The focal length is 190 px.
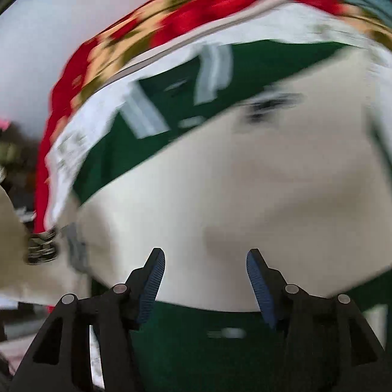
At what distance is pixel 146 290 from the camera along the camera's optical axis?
0.080 metres

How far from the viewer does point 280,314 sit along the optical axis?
0.189 ft

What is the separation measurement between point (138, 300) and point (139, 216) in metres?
0.112

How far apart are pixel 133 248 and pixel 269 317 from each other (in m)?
0.148

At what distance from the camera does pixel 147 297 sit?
0.078 metres

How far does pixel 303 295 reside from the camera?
63 mm

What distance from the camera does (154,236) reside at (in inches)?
6.45

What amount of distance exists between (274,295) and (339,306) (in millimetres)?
32

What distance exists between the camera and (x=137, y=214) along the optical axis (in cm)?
17.6

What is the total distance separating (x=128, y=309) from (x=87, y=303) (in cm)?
2.2

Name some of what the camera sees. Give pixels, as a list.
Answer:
- green-and-cream varsity jacket (267, 187)
- red floral bedspread (133, 39)

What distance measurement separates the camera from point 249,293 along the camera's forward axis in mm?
124

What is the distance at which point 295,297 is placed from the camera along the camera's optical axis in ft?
0.205

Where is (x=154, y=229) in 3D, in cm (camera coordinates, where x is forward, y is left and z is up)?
(16.4, 3.8, -3.0)

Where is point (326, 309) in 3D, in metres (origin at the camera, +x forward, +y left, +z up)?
(0.053, -0.056, -0.048)
